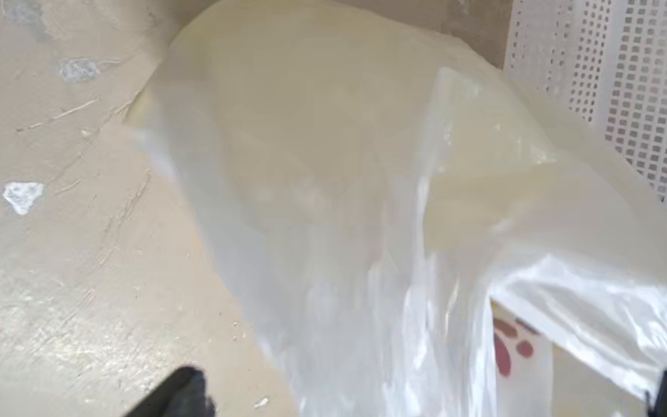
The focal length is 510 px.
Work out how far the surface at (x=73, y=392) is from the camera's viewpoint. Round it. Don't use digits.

Thirty-seven centimetres

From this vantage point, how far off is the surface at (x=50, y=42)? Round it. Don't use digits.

Thirty centimetres

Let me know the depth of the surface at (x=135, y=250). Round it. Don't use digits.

Thirty-six centimetres

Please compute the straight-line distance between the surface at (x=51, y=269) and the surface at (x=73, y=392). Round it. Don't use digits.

Eight centimetres

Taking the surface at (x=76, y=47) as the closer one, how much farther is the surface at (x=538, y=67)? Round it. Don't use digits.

Eleven centimetres

